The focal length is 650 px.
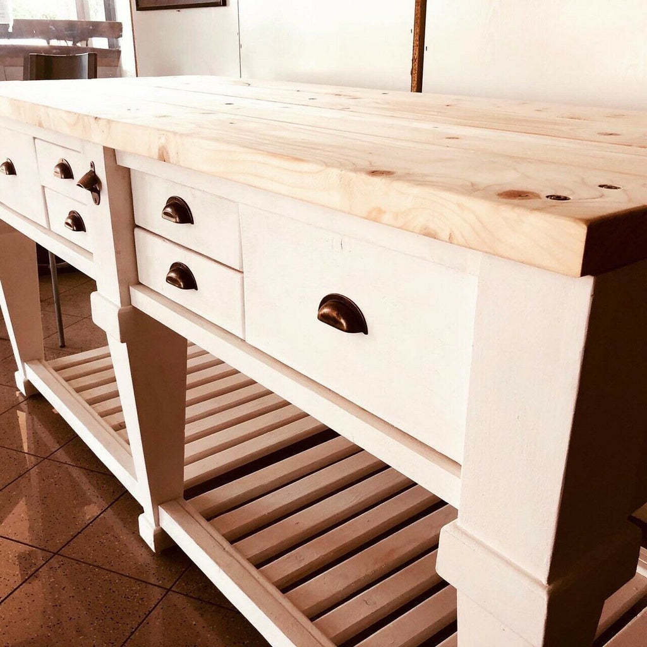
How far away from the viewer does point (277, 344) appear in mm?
781

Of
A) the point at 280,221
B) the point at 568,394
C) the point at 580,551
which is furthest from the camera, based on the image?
the point at 280,221

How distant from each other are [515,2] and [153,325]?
0.90 metres

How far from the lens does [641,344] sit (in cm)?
49

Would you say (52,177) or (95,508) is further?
(95,508)

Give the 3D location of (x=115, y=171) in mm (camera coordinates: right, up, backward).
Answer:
(-320, 234, -1005)

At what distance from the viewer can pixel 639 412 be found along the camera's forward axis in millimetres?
522

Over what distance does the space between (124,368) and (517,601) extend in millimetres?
868

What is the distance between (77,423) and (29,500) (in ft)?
0.76

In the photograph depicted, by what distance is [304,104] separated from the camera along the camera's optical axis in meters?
1.08

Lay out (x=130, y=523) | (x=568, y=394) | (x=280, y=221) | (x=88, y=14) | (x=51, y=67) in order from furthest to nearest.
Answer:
(x=88, y=14) → (x=51, y=67) → (x=130, y=523) → (x=280, y=221) → (x=568, y=394)

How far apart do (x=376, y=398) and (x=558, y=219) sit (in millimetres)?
303

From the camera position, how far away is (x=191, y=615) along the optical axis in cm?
122

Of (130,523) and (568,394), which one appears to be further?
(130,523)

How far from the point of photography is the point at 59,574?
1.30 metres

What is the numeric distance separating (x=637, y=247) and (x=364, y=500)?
1092mm

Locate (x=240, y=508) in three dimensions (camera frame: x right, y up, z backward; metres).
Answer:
(-0.18, -0.39, -1.39)

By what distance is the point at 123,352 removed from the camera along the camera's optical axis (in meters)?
1.18

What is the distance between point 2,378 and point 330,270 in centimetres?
181

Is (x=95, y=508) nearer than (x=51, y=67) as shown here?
Yes

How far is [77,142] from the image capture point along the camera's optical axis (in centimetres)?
108

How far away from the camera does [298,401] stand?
0.77 meters

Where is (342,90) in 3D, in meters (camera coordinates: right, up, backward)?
(0.04, 0.49, -1.38)
